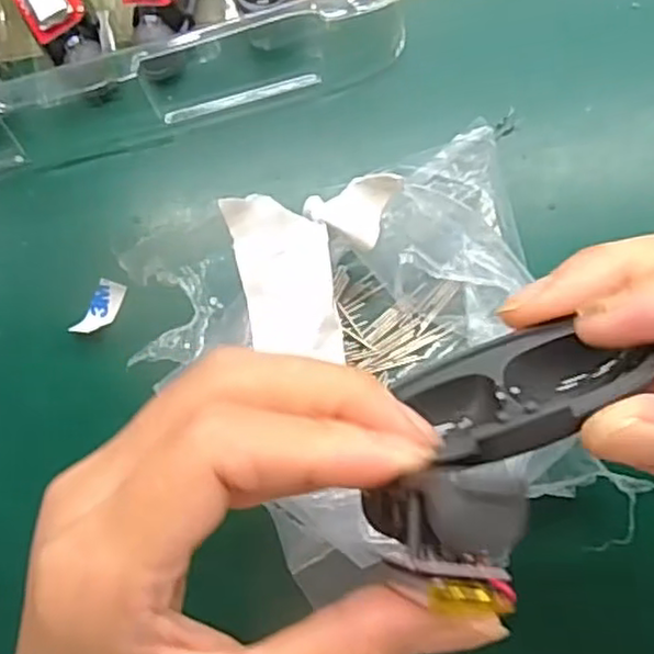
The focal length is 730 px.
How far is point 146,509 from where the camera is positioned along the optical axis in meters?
0.143

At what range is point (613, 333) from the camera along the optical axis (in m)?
0.159

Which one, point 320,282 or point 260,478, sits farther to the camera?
point 320,282

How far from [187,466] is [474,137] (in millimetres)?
176

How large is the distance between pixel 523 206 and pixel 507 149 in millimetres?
21

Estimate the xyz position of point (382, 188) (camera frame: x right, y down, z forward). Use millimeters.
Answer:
(16, -43, 233)

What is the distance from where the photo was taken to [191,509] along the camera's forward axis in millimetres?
144

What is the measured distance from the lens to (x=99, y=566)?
5.58 inches

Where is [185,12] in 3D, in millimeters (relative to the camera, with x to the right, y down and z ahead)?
(-53, -115, 263)

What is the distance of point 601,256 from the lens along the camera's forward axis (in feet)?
0.574

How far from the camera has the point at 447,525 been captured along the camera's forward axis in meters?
0.141

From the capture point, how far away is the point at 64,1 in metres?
0.248

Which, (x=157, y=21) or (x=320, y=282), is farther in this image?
(x=157, y=21)

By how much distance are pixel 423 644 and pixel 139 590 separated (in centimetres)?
6.3

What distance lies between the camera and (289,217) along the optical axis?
0.221 meters

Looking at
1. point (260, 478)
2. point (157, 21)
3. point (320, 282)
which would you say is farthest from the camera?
point (157, 21)

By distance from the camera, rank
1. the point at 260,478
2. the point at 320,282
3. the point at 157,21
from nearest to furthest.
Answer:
the point at 260,478 < the point at 320,282 < the point at 157,21

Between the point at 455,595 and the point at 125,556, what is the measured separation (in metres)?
0.065

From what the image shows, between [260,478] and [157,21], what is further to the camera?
[157,21]

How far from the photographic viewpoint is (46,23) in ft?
0.812

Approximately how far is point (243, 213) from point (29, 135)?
0.376ft

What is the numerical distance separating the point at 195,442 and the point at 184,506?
0.042ft

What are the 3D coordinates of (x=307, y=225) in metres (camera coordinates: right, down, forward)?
(-0.007, -0.030, 0.221)
